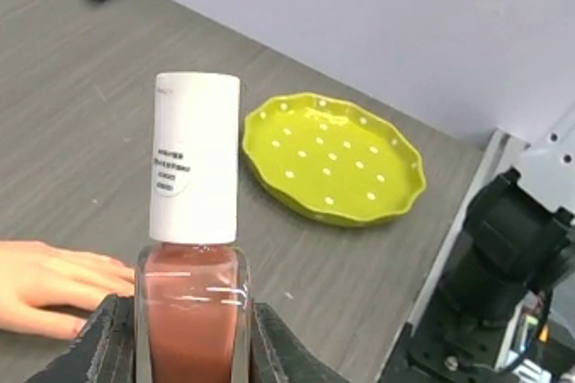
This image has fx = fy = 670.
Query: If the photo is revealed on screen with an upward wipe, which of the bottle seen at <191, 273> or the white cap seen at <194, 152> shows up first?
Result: the bottle
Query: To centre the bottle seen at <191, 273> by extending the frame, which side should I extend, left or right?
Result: left
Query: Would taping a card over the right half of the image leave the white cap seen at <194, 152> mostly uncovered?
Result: yes
